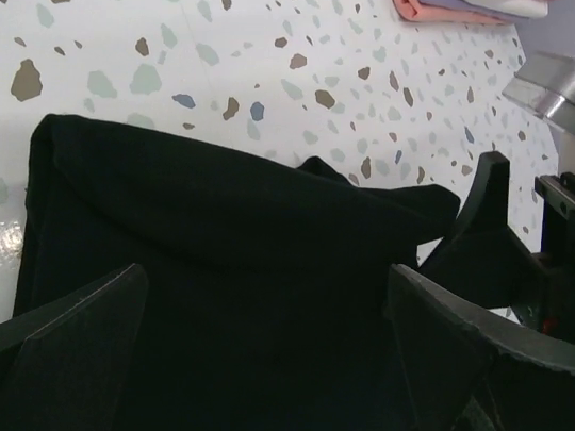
gripper tip distance to the black cloth at (265, 352)	12.7 cm.
